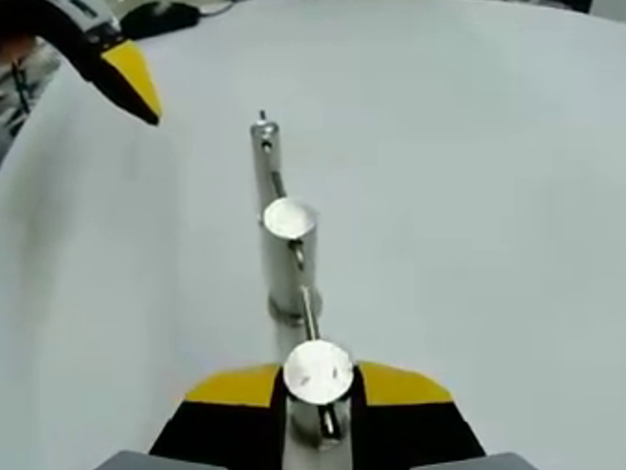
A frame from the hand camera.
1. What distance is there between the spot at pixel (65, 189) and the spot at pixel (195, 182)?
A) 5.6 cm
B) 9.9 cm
B
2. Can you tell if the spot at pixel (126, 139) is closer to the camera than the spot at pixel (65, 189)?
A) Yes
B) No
B
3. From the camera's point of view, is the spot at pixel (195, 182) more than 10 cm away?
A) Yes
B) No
A
